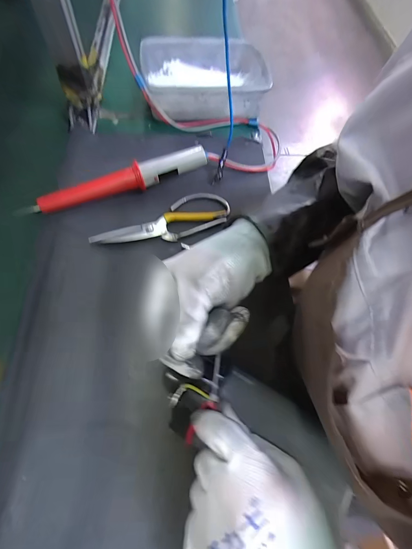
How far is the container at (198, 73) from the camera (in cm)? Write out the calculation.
Edges: (143, 77), (271, 77)
True span ~ 23.9 cm
Apparent span = 271 - 143 = 128 px
Focal length ~ 280 px
Depth = focal length * true span / apparent span = 280 * 23.9 / 128 = 52.3 cm
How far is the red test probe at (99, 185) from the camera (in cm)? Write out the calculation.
Edges: (17, 211), (208, 161)
True span ~ 28.9 cm
Apparent span = sqrt((208 - 17)**2 + (211 - 161)**2) = 197 px
Depth = focal length * true span / apparent span = 280 * 28.9 / 197 = 41.1 cm
